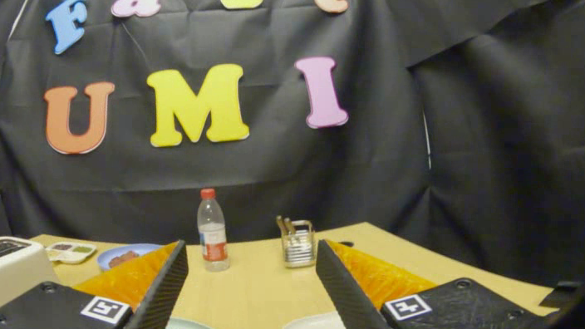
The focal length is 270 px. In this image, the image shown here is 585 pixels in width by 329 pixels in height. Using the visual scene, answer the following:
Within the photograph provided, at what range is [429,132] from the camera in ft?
3.20

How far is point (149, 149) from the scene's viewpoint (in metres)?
0.84

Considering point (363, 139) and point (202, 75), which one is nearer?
point (202, 75)

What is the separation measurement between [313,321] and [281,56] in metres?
0.98

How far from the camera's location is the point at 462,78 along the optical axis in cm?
75.0

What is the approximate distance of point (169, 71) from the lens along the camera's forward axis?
85.0cm

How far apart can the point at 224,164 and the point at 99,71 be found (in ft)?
2.15

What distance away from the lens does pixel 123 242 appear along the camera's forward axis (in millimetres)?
790

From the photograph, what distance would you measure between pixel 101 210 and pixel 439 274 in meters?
1.02

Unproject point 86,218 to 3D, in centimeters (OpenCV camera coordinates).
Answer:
(-72.8, 26.8, 74.6)

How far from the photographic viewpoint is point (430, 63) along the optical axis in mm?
884

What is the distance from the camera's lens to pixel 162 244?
2.742 ft

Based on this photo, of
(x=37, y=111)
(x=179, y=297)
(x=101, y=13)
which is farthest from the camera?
(x=101, y=13)

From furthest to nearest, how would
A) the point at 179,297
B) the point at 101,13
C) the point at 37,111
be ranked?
the point at 101,13 > the point at 37,111 > the point at 179,297

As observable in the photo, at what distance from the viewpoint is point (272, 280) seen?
1.740 ft

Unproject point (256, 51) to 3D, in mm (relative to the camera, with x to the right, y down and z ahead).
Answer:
(-132, -492, 936)

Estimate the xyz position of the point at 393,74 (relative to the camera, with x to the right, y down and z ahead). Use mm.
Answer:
(423, -401, 980)

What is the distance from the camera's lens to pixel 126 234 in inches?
31.36

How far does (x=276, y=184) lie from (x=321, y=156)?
20.1 cm

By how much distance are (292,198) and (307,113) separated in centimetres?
35.8

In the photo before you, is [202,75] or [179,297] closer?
[179,297]

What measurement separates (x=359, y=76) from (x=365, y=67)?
0.05m
